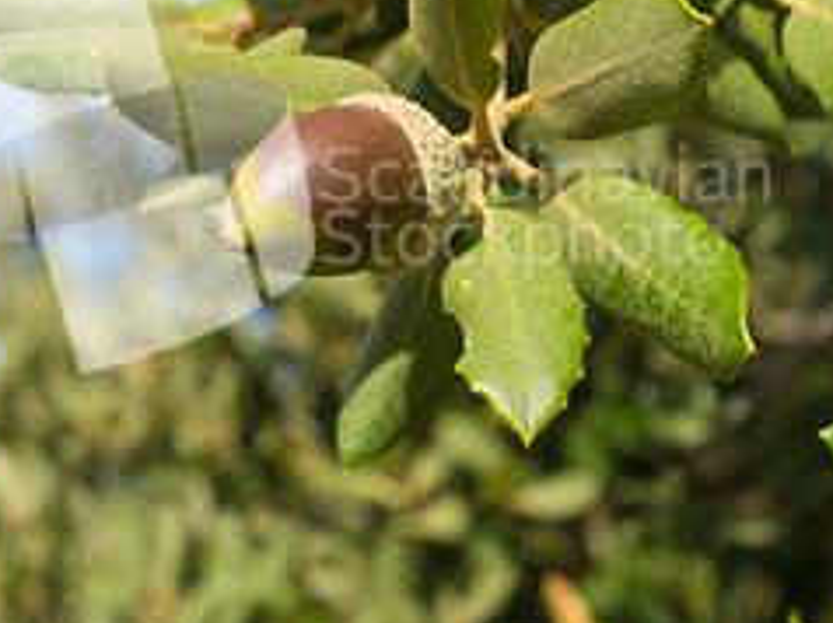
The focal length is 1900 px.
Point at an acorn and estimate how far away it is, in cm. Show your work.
Position in the image: (348, 190)
Opposite edges: (225, 218), (463, 166)
Apparent size = sqrt((463 - 225)^2 + (218 - 166)^2) = 244 px
Physical size: about 2.6 cm
Depth = focal length * physical size / apparent size = 1900 * 2.6 / 244 = 20.2 cm
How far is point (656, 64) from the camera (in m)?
0.200
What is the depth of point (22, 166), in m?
0.241
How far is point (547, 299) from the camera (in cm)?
20.1
